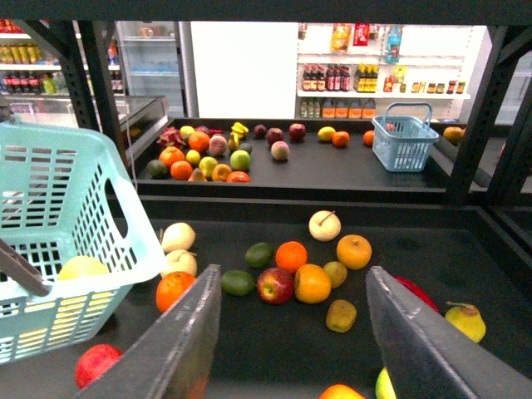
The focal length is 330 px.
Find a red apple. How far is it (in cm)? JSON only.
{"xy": [276, 282], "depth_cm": 70.7}
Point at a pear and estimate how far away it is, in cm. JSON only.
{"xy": [464, 316], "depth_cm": 62.4}
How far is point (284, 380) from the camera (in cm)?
58.2
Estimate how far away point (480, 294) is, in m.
0.765
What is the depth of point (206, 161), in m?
1.245
